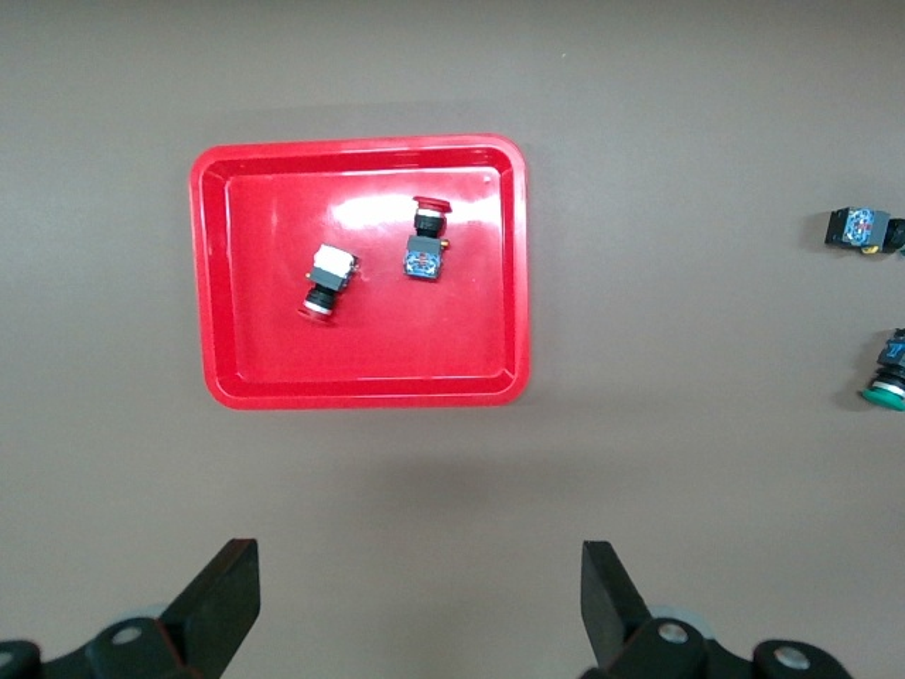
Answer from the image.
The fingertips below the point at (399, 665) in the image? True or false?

False.

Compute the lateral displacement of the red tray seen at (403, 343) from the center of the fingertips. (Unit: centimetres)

left by 4.6

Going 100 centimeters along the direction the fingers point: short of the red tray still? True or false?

False.

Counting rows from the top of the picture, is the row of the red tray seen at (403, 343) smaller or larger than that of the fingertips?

Smaller.

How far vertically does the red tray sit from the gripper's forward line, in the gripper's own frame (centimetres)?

up by 2.9

